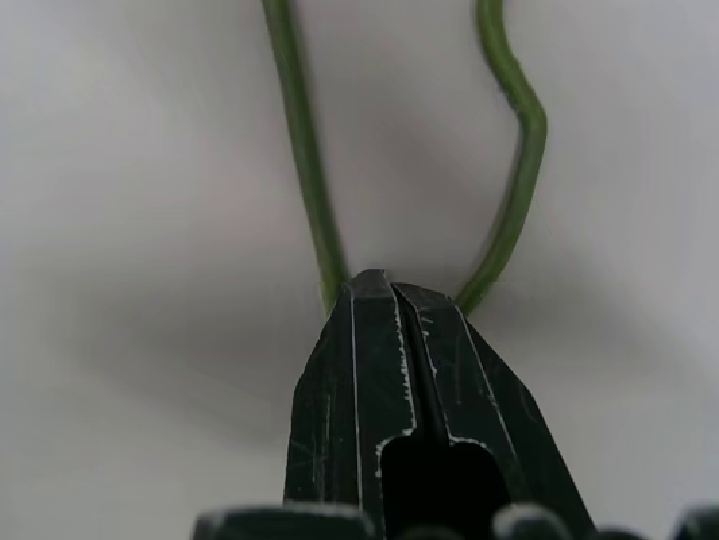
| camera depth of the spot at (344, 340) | 2.7 inches |
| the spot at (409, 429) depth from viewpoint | 2.3 inches |
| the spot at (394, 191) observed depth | 3.9 inches |
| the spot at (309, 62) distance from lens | 3.5 inches |
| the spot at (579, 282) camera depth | 4.0 inches |
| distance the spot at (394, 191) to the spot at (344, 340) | 1.5 inches |
